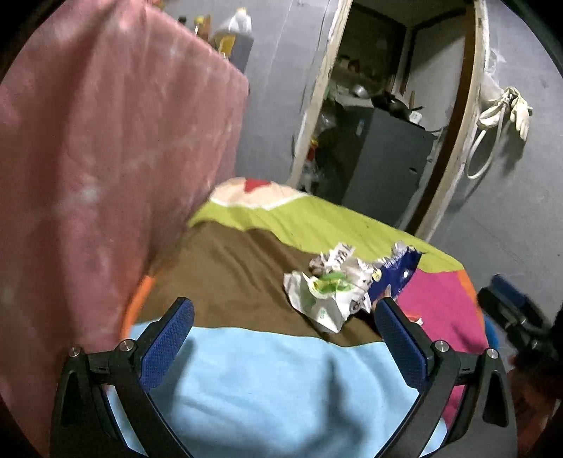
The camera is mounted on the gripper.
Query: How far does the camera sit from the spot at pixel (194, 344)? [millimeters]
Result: About 127 millimeters
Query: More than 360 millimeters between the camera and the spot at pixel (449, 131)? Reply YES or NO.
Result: YES
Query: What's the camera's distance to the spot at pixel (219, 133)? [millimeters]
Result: About 371 millimeters
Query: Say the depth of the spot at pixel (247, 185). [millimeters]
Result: About 384 millimeters
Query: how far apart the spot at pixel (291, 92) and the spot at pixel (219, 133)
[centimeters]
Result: About 38.7 centimeters
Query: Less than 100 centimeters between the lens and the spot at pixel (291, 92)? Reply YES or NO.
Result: YES
